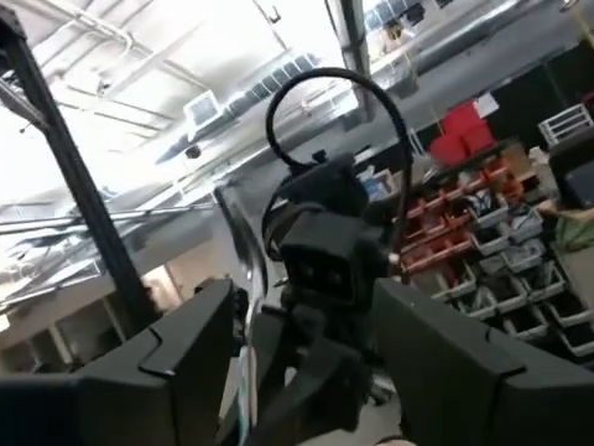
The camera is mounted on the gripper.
what is distance of the spot at (x=364, y=138) to the camera
Seen from the camera, the spot at (x=364, y=138) lies at a depth of 4.74 metres.
How far apart, point to point, are the spot at (x=454, y=262) and the spot at (x=79, y=424)?
The spot at (x=454, y=262) and the spot at (x=79, y=424) sit about 2.24 metres from each other.
Could you estimate how far the spot at (x=465, y=296) is from the camera?
Along the camera's viewing axis, the spot at (x=465, y=296) is 2.11 metres out.
Depth of the spot at (x=402, y=66) from the viewer?
The spot at (x=402, y=66) lies at roughly 4.24 metres from the camera.
Checking: how far is the spot at (x=479, y=145) from my camera right now?
Looking through the camera, the spot at (x=479, y=145) is about 2.04 metres away.
Camera-to-spot at (x=530, y=218) range?
The camera depth at the spot at (x=530, y=218) is 1.98 metres.
